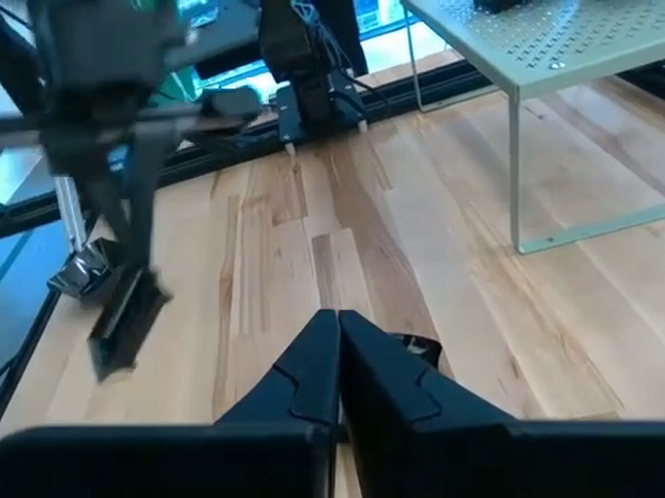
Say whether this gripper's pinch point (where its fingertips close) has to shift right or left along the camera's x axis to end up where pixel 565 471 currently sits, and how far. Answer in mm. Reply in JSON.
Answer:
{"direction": "right", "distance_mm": 16}

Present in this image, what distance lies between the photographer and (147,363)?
1.318ft

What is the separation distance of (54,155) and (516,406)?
1.026ft

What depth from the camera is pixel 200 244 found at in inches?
20.72

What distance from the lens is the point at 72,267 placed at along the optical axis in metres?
0.49

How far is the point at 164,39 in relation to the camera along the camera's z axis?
205 millimetres

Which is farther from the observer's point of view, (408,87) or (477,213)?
(408,87)

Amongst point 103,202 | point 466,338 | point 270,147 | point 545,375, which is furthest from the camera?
point 270,147

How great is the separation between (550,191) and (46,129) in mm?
422

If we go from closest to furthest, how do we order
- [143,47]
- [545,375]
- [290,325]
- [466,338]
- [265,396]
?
[265,396] → [143,47] → [545,375] → [466,338] → [290,325]

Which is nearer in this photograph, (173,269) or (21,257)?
(173,269)

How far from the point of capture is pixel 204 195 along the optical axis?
0.61m

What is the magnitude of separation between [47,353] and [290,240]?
0.28 m

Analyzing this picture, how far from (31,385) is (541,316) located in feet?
1.52

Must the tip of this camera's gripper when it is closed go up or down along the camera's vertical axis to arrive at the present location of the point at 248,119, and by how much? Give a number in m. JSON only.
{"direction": "up", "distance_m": 0.099}

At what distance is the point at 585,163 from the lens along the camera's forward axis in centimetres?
46.5

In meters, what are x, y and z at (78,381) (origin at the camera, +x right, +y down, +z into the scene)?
(-0.241, 0.125, 0.405)

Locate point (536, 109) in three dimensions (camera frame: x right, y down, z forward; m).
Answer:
(0.247, -0.169, 0.563)

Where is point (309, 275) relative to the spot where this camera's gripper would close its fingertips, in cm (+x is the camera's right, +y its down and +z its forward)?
(-2.5, 0.8, 32.9)

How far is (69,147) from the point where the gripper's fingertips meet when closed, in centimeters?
19.6

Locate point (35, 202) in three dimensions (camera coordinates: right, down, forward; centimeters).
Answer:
(-48.2, -7.5, 68.9)

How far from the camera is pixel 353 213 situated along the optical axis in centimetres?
49.7

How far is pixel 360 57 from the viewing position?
40.76 inches

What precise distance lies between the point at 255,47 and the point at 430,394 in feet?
3.34

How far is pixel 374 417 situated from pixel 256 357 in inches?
12.64

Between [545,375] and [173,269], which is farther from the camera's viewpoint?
[173,269]

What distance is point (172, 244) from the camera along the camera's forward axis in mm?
542
